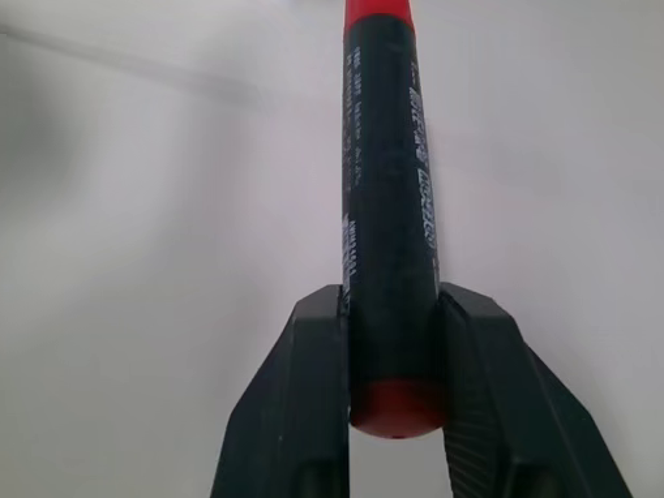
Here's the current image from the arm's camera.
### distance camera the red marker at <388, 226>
Approximately 94 mm

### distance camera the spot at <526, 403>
Approximately 63 mm

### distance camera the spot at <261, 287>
Approximately 154 mm

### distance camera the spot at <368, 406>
Approximately 80 mm

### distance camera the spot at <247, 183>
Approximately 181 mm

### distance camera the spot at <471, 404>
Approximately 69 mm

